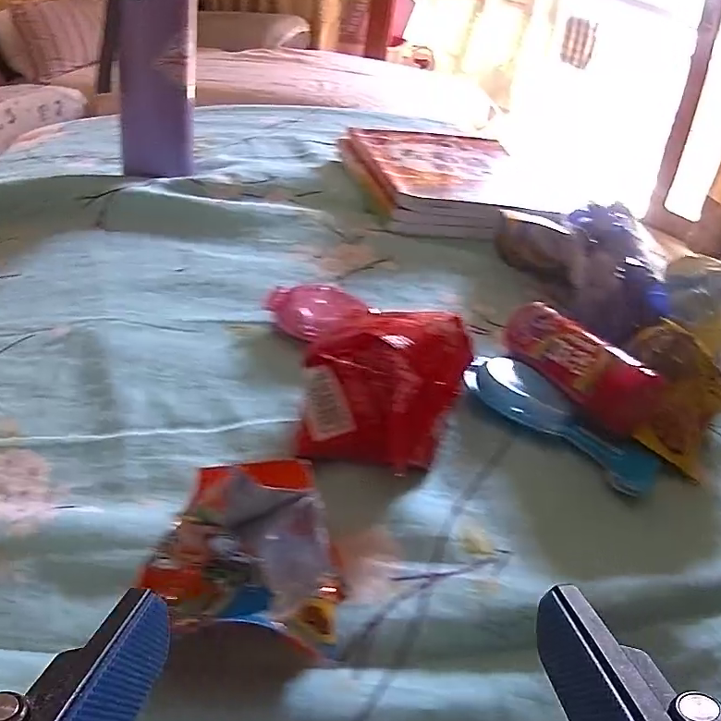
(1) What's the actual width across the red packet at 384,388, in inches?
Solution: Probably around 2.4 in.
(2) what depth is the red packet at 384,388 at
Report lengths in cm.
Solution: 21.1 cm or so.
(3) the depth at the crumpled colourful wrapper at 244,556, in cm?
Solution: I'd say 15.6 cm.
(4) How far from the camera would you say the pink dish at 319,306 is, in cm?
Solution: The camera is 28.1 cm from the pink dish at 319,306.
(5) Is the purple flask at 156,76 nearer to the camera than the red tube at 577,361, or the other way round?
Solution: The red tube.
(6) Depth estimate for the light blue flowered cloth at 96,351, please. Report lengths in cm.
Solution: Its depth is about 26.1 cm.
